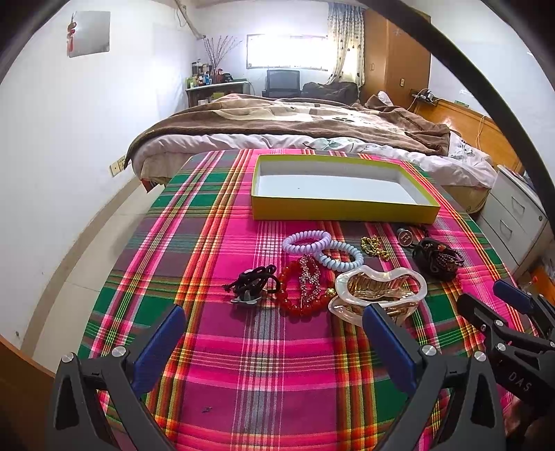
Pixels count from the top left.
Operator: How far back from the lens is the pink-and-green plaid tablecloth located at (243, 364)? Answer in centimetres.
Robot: About 14.0 cm.
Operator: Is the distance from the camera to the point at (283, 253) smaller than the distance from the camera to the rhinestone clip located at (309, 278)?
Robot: No.
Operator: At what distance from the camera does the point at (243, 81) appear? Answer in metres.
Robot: The camera is 2.168 m from the point at (243, 81).
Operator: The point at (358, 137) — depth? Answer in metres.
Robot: Close to 0.774 m.
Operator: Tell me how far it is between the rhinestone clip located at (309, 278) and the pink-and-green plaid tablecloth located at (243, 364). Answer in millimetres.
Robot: Around 93 mm.
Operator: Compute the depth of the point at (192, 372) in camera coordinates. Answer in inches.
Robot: I'd estimate 5.2 in.
